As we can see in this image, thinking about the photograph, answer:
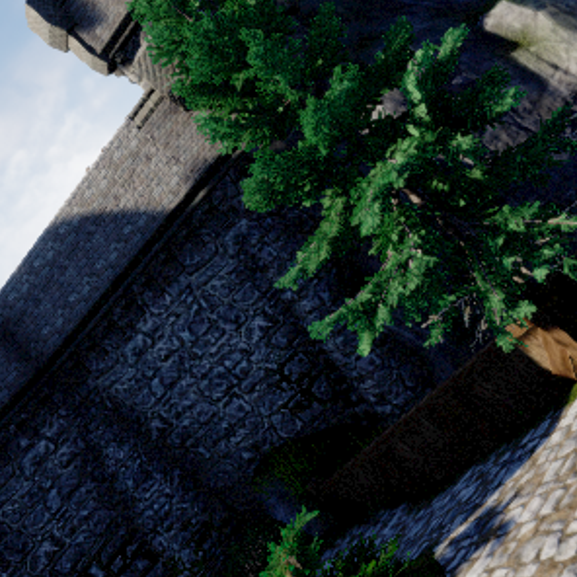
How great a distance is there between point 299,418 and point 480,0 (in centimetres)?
1227

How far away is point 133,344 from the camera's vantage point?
61.7ft

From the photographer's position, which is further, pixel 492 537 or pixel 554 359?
pixel 554 359

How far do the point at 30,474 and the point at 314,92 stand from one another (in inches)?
554

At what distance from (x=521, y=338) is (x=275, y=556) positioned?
191 inches

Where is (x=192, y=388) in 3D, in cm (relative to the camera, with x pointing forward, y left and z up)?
(1893, 298, -285)

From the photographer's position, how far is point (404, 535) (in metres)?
12.1

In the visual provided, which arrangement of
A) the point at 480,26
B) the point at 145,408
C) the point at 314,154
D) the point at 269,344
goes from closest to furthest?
the point at 314,154, the point at 480,26, the point at 269,344, the point at 145,408

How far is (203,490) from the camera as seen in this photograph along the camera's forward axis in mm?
19692

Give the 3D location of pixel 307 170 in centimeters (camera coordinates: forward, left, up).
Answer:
(1008, -25, 194)

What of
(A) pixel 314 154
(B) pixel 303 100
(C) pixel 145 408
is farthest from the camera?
(C) pixel 145 408

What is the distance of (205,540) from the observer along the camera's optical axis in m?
19.0

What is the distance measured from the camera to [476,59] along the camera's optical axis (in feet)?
47.7

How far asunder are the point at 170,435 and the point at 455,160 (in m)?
13.7

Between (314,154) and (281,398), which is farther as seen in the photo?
(281,398)

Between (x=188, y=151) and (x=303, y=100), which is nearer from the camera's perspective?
(x=303, y=100)

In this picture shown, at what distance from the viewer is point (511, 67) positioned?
14.4m

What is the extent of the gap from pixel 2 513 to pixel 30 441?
2069 millimetres

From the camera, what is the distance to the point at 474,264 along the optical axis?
940 centimetres

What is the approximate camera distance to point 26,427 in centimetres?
1911

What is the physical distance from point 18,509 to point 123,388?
15.1 feet

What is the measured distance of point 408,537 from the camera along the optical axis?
11.6 metres

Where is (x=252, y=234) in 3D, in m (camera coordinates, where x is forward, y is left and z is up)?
(16.53, 1.03, 1.48)
